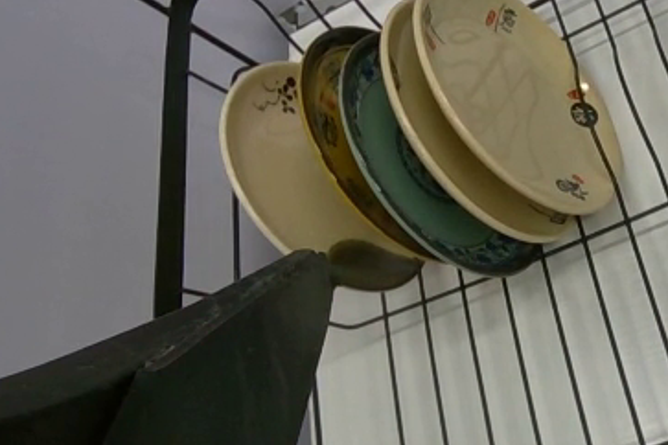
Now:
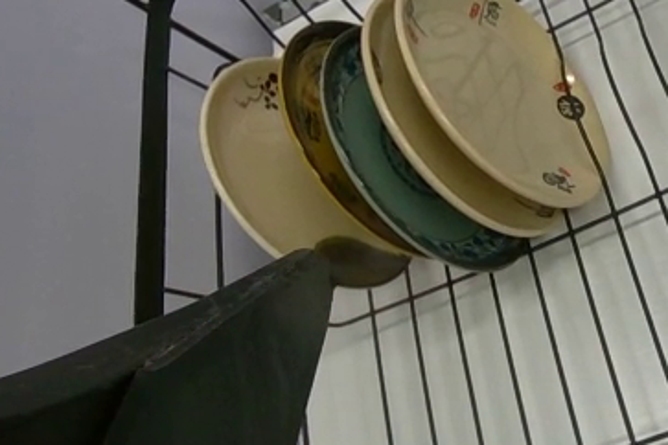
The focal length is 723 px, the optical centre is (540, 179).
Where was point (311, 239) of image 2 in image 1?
[326, 242]
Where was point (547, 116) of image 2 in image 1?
[561, 123]
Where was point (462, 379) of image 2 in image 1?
[474, 383]
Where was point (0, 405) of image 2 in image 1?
on the gripper
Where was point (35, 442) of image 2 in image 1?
on the gripper
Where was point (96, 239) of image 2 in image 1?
[115, 239]
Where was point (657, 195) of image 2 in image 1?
out of view
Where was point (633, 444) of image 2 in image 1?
out of view
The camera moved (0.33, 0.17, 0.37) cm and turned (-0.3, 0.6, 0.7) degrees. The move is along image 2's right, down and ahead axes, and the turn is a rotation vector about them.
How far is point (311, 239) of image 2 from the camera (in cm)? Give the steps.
Same point in image 1: (326, 242)
Lens distortion: small
Without the rotation = (326, 242) rotated by (0.3, -0.6, -0.7) degrees = (319, 241)
Parallax in x = 319 - 311 = 8 px, too small to triangulate
Depth: about 39.1 cm
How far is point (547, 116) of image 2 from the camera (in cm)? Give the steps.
Same point in image 1: (561, 123)
Lens distortion: small
Without the rotation = (561, 123) rotated by (0.3, -0.6, -0.7) degrees = (553, 119)
Parallax in x = 553 - 547 = 6 px, too small to triangulate
Depth: about 42.1 cm
